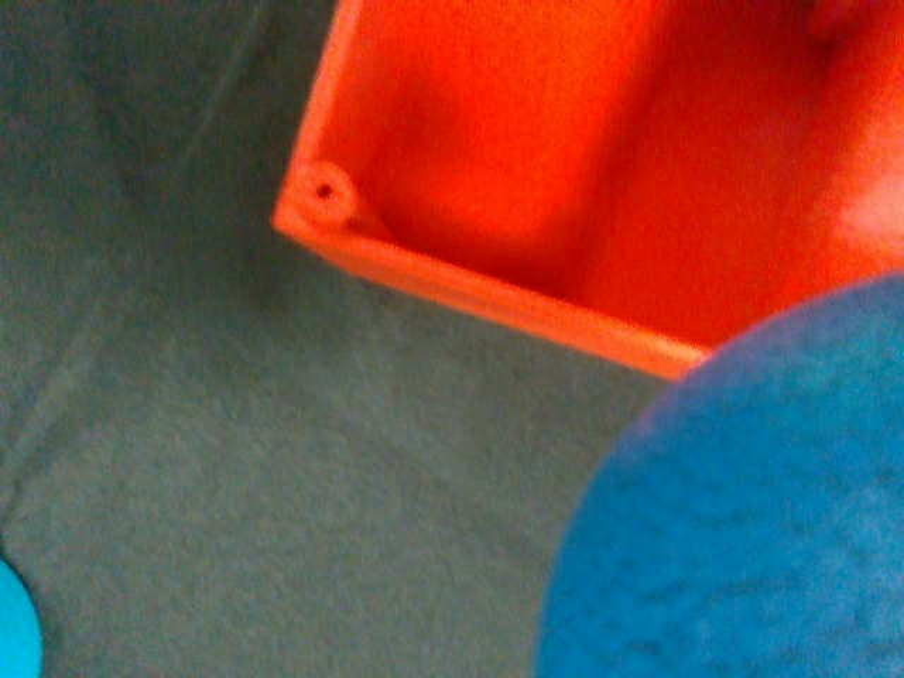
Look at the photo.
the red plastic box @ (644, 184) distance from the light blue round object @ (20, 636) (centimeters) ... 19.4
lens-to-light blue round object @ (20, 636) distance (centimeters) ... 21.9
